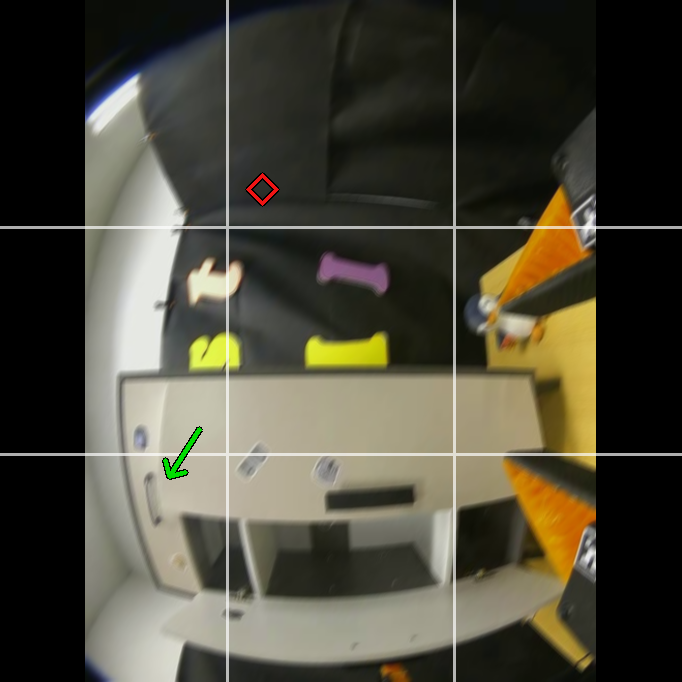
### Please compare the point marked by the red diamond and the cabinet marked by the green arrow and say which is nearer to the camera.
the cabinet marked by the green arrow

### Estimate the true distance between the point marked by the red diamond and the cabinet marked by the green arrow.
116.2cm

